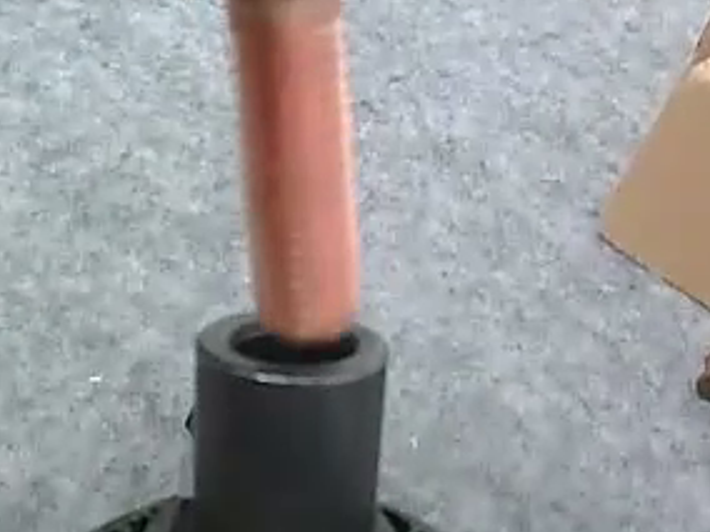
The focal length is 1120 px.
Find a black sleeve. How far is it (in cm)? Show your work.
Pixel: (283, 495)
Edge pixels: (191, 503), (379, 513)
Apparent size = √((379 − 191)² + (513 − 503)²) = 188 px
Actual size ≈ 2.0 cm
Depth = focal length × actual size / apparent size = 1120 × 2.0 / 188 = 11.9 cm
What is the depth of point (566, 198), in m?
0.353
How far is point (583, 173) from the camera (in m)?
0.362
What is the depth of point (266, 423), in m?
0.112
